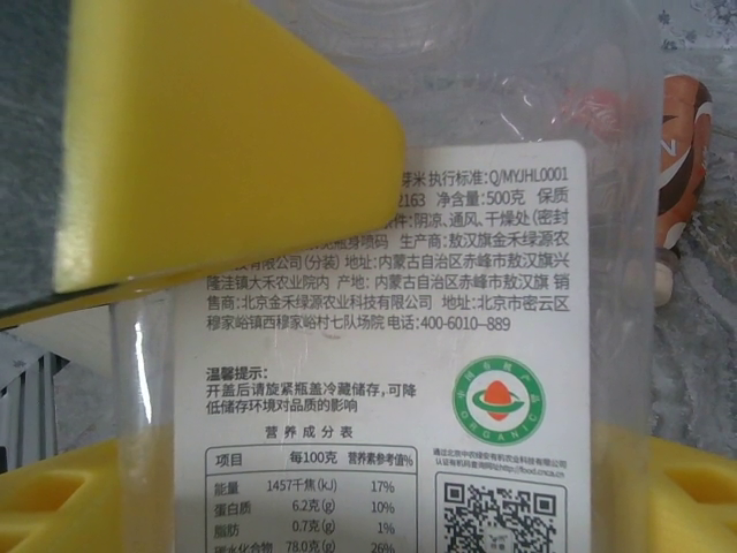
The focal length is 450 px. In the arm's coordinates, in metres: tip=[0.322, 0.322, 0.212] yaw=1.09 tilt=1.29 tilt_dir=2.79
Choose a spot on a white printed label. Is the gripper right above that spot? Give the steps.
White printed label: pixel (382, 386)
Going straight down, the gripper lands at: (375, 447)
Gap right in the image: about 0.014 m
Gap up in the image: about -0.006 m (as if seen from straight overhead; perspective puts the point's pixel above the landing spot)
Image right, in the arm's axes = (cos(yaw), sin(yaw)) = (cos(1.09), sin(1.09)) = (0.462, 0.887)
Image up, in the arm's axes = (-sin(yaw), cos(yaw)) = (-0.887, 0.462)
Move = gap right * image right + gap up * image up = 0.014 * (0.462, 0.887) + (-0.006) * (-0.887, 0.462) = (0.012, 0.010) m
Target = tip + move = (0.322, 0.322) + (0.012, 0.010) = (0.334, 0.332) m
Distance to move = sqrt(0.012^2 + 0.010^2) = 0.016 m
Lined up (within 0.02 m)? 0.016 < 0.02, so yes
